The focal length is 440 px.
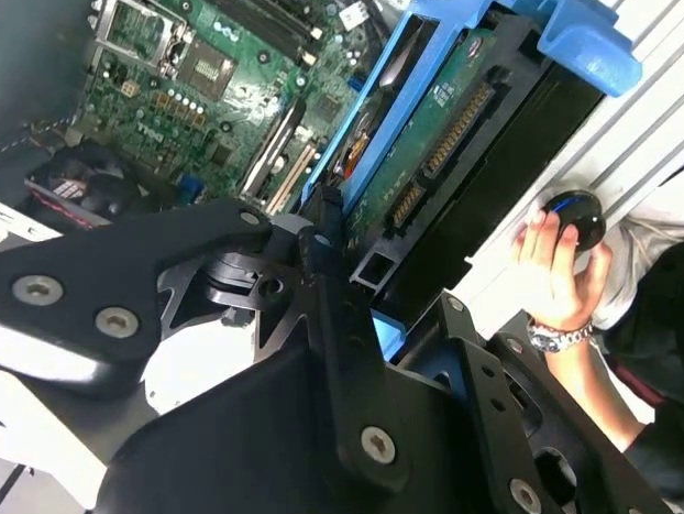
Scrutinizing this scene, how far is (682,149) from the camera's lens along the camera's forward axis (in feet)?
1.45

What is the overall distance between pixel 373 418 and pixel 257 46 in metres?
0.39

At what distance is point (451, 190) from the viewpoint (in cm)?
11.3

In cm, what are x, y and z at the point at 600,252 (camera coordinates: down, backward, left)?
(-0.5, -45.9, -27.2)

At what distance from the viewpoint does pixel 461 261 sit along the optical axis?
0.12m

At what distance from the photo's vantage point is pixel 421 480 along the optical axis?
6.8 centimetres

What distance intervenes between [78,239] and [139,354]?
2.7 centimetres

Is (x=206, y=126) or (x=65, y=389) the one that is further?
(x=206, y=126)

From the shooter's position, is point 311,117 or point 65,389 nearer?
point 65,389

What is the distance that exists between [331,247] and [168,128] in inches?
14.37

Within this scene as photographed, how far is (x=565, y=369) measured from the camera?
1.889 feet

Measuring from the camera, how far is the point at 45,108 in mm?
363

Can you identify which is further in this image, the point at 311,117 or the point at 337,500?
the point at 311,117

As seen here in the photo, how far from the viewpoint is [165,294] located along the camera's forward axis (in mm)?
94

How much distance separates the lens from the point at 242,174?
0.45m

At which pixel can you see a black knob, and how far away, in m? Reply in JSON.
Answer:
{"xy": [575, 214], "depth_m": 0.434}

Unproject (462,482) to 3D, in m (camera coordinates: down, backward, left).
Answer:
(0.037, -0.072, -0.020)

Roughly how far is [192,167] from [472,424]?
16.57 inches
